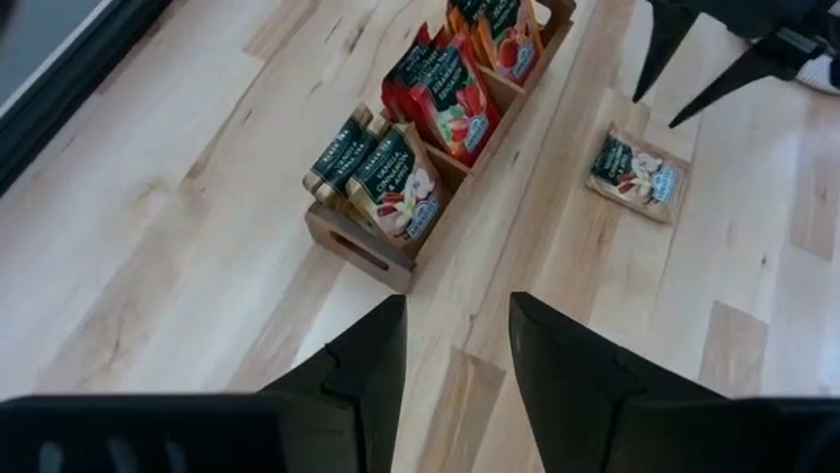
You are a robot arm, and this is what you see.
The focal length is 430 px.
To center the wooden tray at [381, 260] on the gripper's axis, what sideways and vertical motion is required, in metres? left by 0.036m, down by 0.045m
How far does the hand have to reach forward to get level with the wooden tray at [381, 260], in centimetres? roughly 14.4cm
